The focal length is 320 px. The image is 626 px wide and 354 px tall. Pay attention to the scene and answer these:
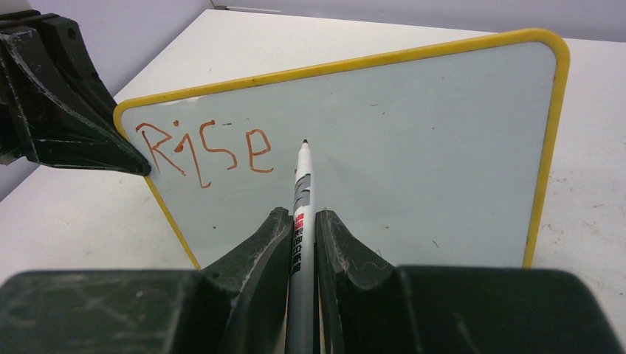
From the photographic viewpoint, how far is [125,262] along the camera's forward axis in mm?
422

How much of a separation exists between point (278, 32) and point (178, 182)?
0.479m

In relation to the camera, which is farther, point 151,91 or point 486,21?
point 151,91

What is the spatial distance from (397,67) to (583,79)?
0.351 m

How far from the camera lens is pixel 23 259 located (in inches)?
18.86

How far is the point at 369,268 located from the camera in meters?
0.078

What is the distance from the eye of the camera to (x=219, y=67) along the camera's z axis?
630 mm

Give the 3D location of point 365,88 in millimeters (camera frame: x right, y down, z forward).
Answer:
(34, -54, 197)

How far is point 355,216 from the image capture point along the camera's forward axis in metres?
0.250

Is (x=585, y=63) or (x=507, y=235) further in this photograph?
(x=585, y=63)

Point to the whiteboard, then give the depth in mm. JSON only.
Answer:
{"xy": [427, 147], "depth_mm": 208}

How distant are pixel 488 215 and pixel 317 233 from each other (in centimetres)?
16.0

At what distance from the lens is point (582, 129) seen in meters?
0.348

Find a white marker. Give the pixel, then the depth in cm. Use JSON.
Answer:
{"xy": [301, 188], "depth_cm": 15.7}

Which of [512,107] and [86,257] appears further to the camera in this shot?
[86,257]

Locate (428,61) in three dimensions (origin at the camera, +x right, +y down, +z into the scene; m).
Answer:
(0.067, -0.066, 0.182)

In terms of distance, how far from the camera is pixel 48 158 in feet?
0.801

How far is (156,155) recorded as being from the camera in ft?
0.843

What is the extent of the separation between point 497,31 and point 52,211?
2.529 ft
